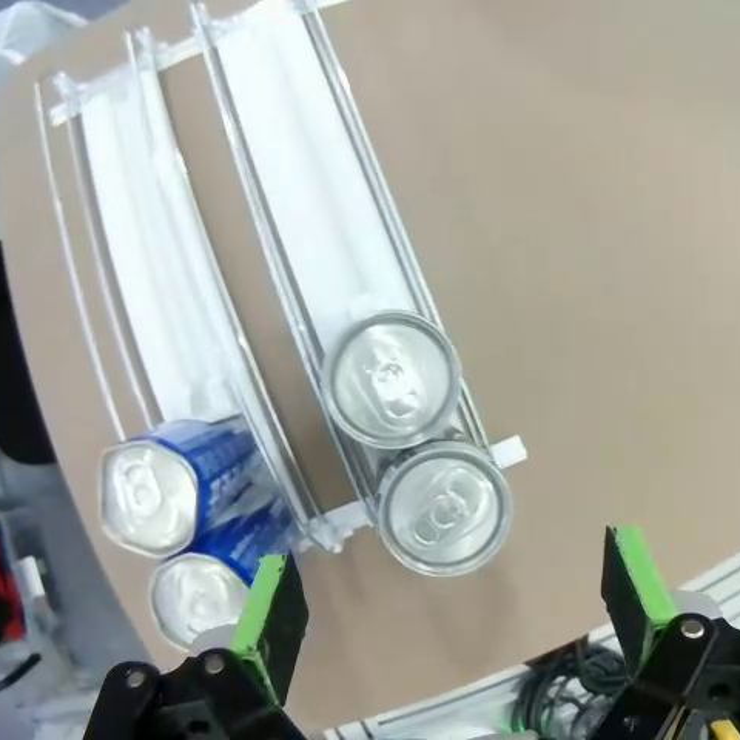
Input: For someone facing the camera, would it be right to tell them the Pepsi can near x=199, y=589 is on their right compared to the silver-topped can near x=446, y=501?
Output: yes
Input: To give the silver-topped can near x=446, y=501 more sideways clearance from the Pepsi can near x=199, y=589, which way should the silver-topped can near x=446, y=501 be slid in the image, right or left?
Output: right
